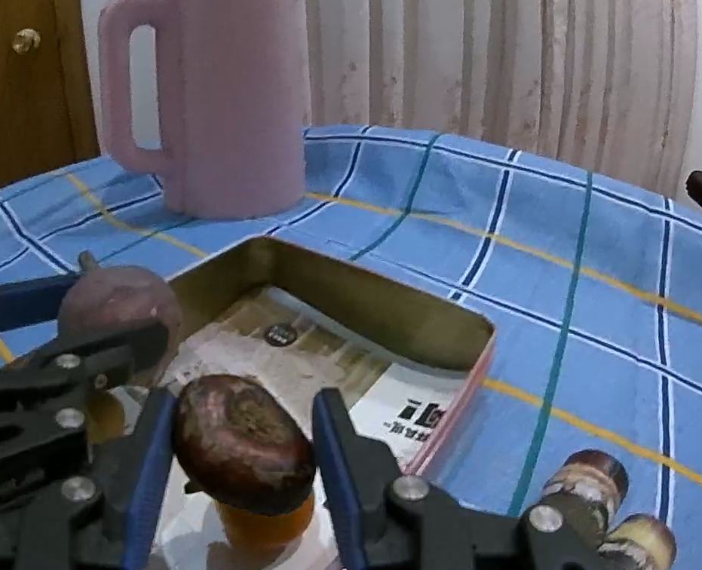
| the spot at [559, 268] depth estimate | 33.8 centimetres |
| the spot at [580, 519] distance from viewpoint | 13.8 centimetres |
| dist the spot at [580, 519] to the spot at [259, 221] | 33.1 centimetres |
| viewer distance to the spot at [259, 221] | 38.9 centimetres |
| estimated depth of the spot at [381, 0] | 100.7 centimetres |
